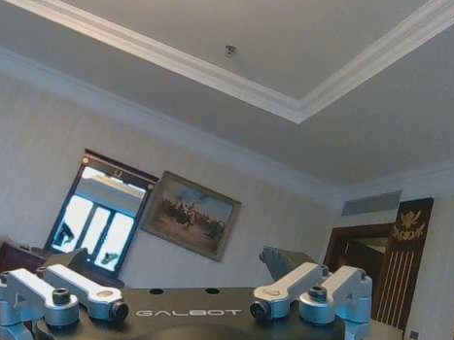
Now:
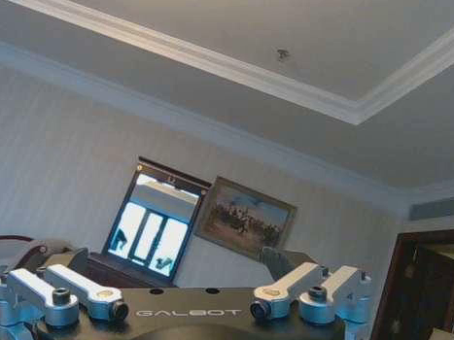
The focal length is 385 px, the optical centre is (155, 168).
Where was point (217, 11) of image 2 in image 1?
[167, 2]
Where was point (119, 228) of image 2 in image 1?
[63, 222]
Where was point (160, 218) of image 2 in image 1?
[108, 212]
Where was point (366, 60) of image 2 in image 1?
[309, 61]
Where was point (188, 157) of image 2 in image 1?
[135, 151]
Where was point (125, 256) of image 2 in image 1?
[69, 251]
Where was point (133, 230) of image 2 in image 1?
[80, 225]
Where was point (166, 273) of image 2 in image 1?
[111, 268]
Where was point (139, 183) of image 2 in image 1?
[85, 176]
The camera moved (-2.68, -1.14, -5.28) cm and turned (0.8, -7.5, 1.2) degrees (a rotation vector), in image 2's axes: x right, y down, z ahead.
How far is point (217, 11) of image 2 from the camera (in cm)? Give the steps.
Same point in image 1: (167, 2)
Lens distortion: small
Corrected for the turn = (167, 2) rotated by (-0.8, 7.5, -1.2) degrees = (214, 6)
Disparity in y = 6 − 11 = -5 px, too small to triangulate
Depth ≈ 246.5 cm
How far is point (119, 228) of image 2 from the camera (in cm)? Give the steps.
Same point in image 1: (63, 222)
Lens distortion: small
Corrected for the turn = (63, 222) rotated by (-0.8, 7.5, -1.2) degrees = (116, 228)
Disparity in x = 116 − 119 = -3 px, too small to triangulate
Depth ≈ 364.9 cm
